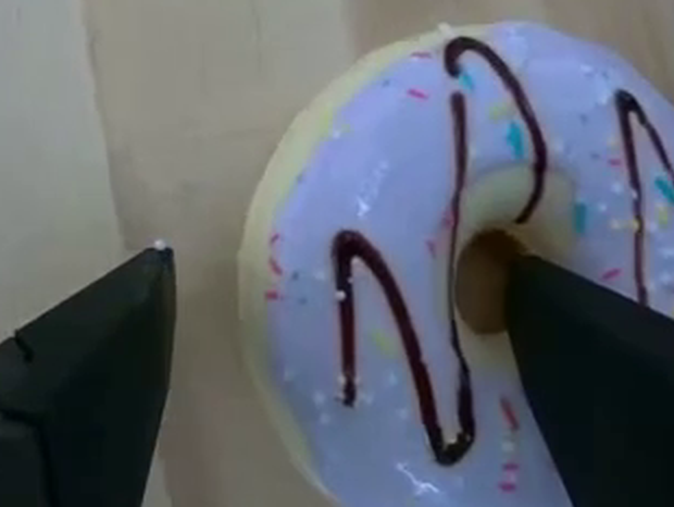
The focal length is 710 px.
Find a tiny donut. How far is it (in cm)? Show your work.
Pixel: (494, 131)
Opposite edges: (320, 489), (633, 71)
Span in pixels = sqrt((633 - 320)**2 + (489 - 71)**2) = 522 px
Physical span ~ 7.6 cm
Distance = focal length * physical span / span in pixels = 710 * 7.6 / 522 = 10.3 cm
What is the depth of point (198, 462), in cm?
11.3
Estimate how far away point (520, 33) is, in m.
0.10
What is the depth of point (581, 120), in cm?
10.1
